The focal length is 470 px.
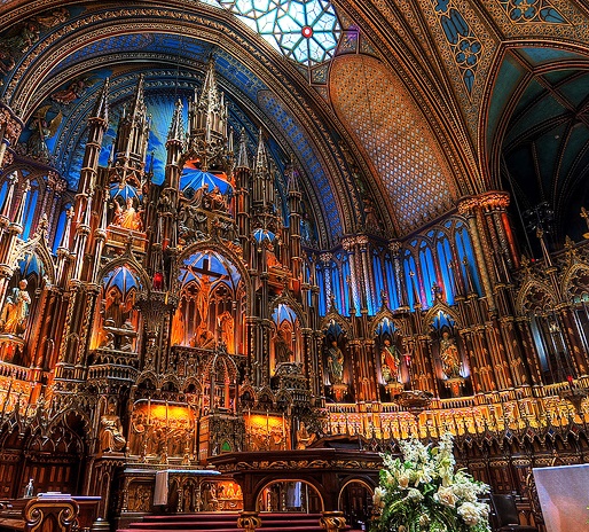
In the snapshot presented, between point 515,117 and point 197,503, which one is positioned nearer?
point 197,503

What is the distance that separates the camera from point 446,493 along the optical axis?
13.5 feet

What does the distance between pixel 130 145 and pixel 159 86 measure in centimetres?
588

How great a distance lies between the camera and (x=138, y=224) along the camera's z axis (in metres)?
16.8

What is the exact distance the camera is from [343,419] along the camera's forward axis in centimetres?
1739

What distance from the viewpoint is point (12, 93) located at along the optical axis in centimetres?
1486

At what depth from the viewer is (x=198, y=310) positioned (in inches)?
653

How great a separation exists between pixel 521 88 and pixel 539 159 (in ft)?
16.9

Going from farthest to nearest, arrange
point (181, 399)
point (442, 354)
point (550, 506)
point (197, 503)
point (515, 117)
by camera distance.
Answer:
1. point (515, 117)
2. point (442, 354)
3. point (181, 399)
4. point (197, 503)
5. point (550, 506)

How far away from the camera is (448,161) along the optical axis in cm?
2071

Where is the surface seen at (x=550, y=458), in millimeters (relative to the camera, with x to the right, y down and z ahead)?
(7672, 5800, 14446)

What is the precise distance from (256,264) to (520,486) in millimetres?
11387

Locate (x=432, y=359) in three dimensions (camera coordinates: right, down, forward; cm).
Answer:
(533, 366, 1847)

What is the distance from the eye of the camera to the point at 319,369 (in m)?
17.9

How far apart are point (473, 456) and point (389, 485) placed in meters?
13.3

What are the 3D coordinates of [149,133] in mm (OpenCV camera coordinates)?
(-6420, -5802, 20130)

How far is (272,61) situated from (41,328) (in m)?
16.6

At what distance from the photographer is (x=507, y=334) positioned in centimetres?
1706

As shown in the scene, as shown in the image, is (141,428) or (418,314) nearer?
(141,428)

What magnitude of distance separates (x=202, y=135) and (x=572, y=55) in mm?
14469

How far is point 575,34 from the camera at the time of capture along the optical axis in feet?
56.1

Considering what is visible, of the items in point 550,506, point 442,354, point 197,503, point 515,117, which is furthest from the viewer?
point 515,117
